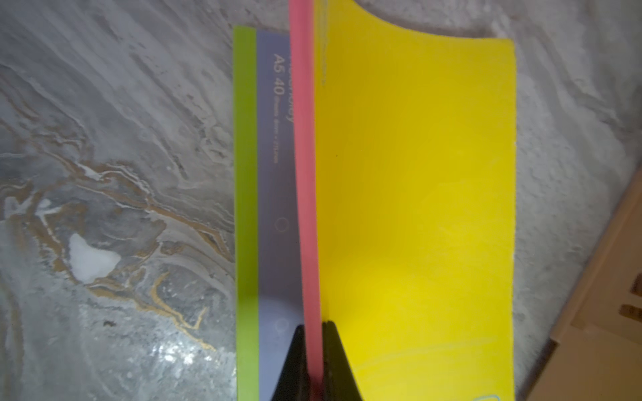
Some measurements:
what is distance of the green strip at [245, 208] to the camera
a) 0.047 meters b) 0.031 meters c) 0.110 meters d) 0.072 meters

c) 0.110 meters

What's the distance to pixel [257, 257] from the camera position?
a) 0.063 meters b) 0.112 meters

b) 0.112 meters

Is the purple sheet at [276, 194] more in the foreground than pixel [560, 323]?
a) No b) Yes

b) Yes

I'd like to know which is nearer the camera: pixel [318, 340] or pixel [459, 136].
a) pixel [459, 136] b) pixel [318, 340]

b) pixel [318, 340]

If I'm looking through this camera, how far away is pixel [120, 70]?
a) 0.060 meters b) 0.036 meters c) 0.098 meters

c) 0.098 meters

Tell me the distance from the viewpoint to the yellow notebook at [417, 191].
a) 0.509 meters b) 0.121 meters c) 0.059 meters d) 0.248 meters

b) 0.121 meters

